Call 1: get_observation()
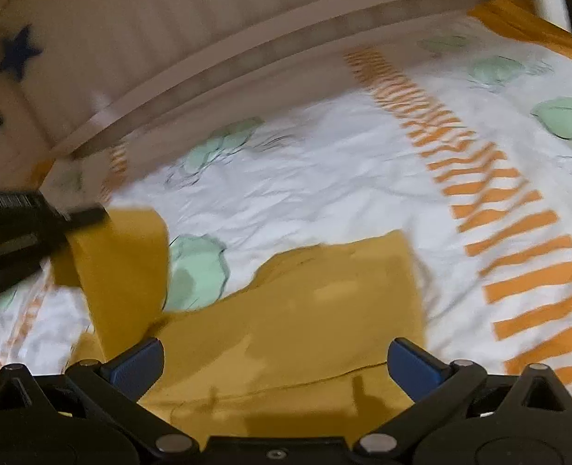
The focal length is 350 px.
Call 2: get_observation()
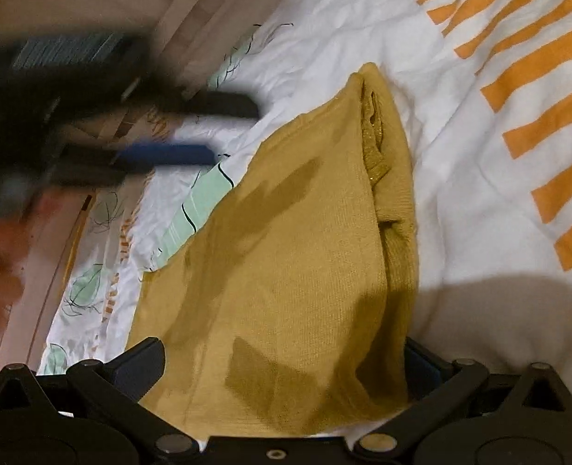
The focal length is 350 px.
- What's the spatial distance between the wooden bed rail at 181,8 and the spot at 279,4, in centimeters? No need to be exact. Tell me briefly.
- 45 cm or so.
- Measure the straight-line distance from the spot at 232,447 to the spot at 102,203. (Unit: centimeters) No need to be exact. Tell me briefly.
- They're about 107 cm apart.
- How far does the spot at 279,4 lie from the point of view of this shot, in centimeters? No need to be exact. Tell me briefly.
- Close to 61 cm.
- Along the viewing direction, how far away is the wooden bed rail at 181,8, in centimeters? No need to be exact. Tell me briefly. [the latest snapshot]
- It's roughly 86 cm from the lens.
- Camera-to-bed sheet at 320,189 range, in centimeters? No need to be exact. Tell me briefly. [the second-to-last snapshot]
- 42 cm or so.
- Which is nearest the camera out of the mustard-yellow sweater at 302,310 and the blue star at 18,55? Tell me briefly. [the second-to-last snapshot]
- The mustard-yellow sweater is nearer the lens.
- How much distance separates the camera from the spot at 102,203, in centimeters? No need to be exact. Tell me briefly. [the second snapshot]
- Estimated at 96 cm.
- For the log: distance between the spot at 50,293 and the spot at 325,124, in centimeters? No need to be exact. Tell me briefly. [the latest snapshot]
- ~115 cm
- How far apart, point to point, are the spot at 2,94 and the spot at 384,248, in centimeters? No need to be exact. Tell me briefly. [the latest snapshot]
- It comes to 15 cm.
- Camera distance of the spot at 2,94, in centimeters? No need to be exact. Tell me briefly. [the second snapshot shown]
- Roughly 7 cm from the viewpoint.
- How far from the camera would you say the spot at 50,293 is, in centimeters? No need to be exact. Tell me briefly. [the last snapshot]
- 98 cm or so.
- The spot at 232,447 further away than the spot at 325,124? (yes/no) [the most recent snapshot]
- No.
